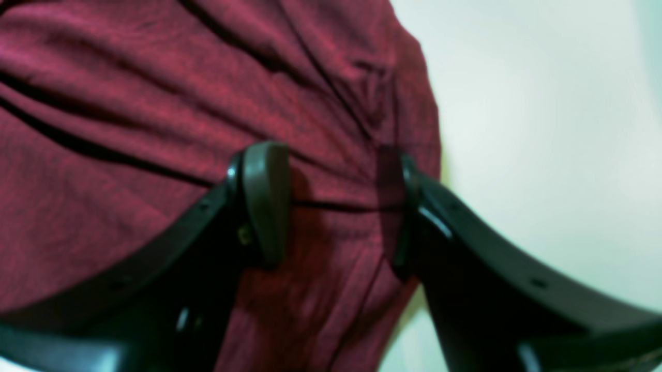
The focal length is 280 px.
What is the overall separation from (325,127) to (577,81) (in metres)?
0.11

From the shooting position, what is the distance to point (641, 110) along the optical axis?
0.402ft

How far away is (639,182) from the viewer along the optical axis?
116 mm

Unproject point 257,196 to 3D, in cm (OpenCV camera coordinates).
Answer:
(-2.2, 0.3, 8.5)

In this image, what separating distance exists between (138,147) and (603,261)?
196 millimetres

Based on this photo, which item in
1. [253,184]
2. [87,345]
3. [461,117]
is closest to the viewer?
[87,345]

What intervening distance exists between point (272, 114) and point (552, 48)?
12.9 cm

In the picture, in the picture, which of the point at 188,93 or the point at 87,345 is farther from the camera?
the point at 188,93

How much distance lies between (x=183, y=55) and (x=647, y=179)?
20.9 centimetres

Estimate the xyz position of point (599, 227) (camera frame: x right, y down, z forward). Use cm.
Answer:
(10.7, 1.6, 11.2)

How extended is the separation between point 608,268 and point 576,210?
0.98 inches

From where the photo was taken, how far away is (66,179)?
12.2 centimetres

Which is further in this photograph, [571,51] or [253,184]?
[571,51]

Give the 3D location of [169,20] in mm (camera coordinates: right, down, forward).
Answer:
(-76, -78, 132)

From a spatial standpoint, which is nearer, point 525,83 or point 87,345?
point 87,345

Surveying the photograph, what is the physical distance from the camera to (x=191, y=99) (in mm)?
126

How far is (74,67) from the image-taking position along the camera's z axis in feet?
0.41

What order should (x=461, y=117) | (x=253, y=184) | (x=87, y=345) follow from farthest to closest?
(x=461, y=117) → (x=253, y=184) → (x=87, y=345)

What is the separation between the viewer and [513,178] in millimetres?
115

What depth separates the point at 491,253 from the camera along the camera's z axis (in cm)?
6.1

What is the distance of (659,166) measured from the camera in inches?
4.64

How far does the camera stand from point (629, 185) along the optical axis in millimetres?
116
